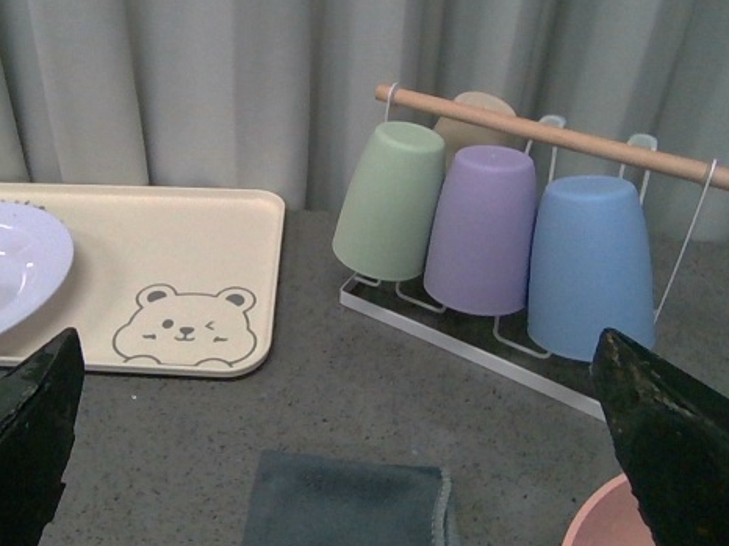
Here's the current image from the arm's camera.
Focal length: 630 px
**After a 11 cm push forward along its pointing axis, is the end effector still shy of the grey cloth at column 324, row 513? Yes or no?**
yes

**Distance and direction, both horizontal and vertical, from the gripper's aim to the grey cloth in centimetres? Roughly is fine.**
right by 2 cm, down by 27 cm

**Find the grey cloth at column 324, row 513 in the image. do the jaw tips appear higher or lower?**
higher

